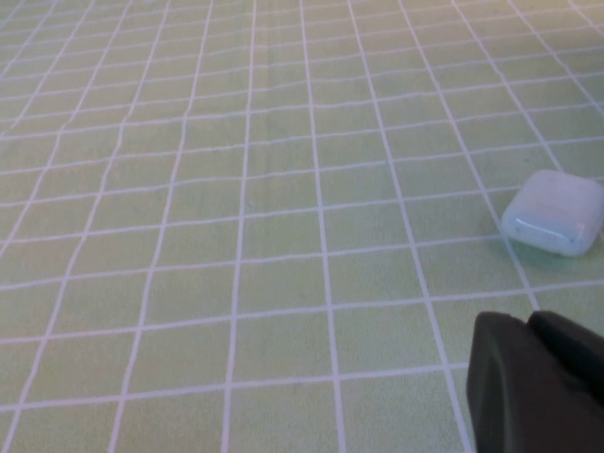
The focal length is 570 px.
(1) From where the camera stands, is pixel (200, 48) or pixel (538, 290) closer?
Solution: Pixel (538, 290).
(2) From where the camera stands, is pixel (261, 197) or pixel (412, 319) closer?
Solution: Pixel (412, 319).
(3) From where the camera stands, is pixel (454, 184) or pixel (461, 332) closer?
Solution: Pixel (461, 332).
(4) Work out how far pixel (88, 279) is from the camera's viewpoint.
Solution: About 321 mm.
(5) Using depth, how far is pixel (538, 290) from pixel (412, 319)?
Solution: About 63 mm.
